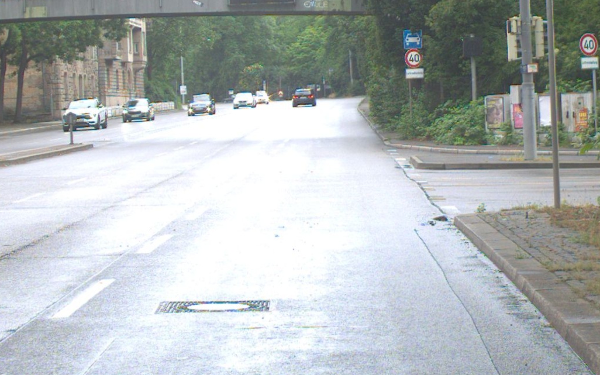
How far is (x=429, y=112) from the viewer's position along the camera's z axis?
206ft

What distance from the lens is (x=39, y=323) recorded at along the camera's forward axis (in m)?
14.0

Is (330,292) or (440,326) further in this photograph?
(330,292)

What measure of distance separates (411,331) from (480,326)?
45 cm

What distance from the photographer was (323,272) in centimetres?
1750

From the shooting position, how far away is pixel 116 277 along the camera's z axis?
1731 cm

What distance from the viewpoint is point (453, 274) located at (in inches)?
670

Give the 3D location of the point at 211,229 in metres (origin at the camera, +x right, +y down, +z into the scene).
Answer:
(-1.04, 0.50, 23.82)

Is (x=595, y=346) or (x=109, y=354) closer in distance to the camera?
(x=595, y=346)

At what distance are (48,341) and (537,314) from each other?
3411 mm

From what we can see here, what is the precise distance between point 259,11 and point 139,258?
188ft

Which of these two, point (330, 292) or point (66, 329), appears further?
point (330, 292)

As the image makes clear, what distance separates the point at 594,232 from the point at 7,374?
9.89 m

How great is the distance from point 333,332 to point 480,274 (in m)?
4.39

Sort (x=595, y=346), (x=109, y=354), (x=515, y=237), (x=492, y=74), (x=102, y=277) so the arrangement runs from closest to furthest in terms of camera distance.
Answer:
(x=595, y=346) < (x=109, y=354) < (x=102, y=277) < (x=515, y=237) < (x=492, y=74)

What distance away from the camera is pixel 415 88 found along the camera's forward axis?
7067 cm

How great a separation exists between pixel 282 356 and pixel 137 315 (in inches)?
105

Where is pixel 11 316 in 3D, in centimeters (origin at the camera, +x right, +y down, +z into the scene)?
(-207, 92, 1442)

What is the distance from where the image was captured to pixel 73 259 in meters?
19.7

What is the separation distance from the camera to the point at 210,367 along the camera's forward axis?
37.7 ft

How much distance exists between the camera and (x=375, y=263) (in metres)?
18.3

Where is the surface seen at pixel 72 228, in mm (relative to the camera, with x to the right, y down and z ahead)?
(-2762, 492, 24390)

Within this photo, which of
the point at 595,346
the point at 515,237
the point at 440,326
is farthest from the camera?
the point at 515,237
